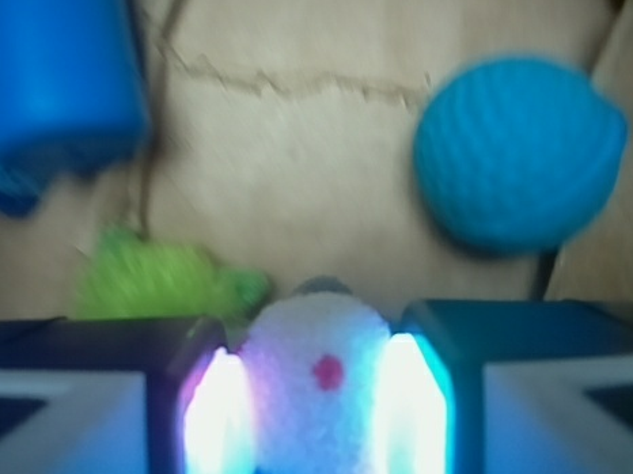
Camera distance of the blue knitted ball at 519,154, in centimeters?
7.8 centimeters
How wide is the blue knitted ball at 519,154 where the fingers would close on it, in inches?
1.5 inches
